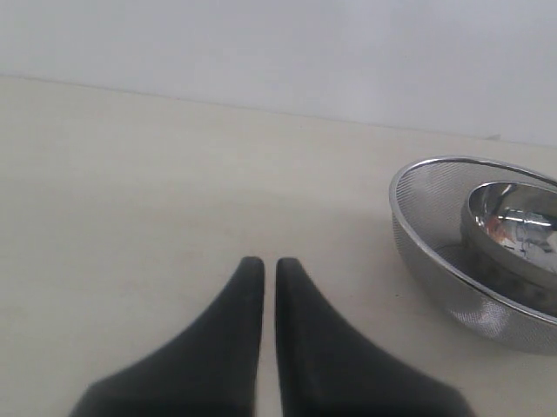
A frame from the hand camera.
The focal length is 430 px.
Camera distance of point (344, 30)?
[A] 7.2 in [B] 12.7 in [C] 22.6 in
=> [C]
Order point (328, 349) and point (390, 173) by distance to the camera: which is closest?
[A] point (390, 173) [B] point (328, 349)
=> [B]
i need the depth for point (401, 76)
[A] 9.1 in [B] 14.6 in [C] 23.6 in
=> [C]
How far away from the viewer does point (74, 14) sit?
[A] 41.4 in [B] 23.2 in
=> [B]
